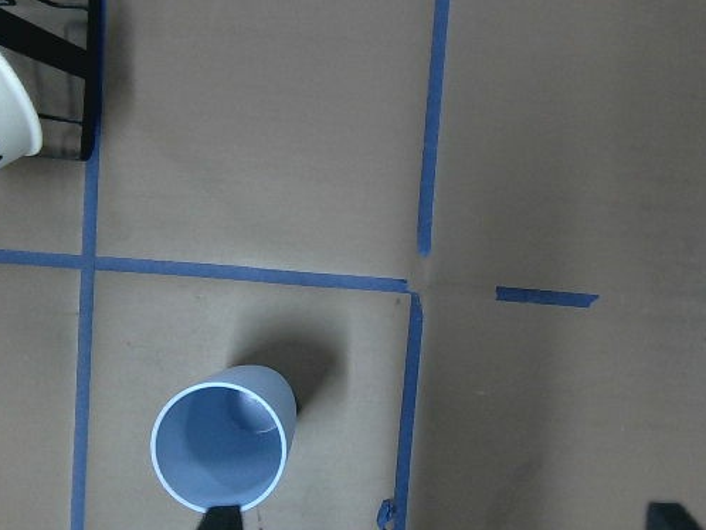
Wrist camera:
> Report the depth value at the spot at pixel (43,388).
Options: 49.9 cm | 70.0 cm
49.9 cm
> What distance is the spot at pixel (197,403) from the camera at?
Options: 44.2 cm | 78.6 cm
44.2 cm
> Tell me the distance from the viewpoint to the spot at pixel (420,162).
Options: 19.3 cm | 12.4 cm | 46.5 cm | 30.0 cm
46.5 cm
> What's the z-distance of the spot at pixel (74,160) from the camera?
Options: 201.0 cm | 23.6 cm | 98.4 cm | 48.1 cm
48.1 cm
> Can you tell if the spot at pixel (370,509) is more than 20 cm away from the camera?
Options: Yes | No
Yes
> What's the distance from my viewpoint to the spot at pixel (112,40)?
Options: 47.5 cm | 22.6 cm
47.5 cm
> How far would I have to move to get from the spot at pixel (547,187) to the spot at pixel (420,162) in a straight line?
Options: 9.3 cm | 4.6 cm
9.3 cm
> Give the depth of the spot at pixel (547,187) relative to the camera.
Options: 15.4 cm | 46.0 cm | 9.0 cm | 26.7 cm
46.0 cm
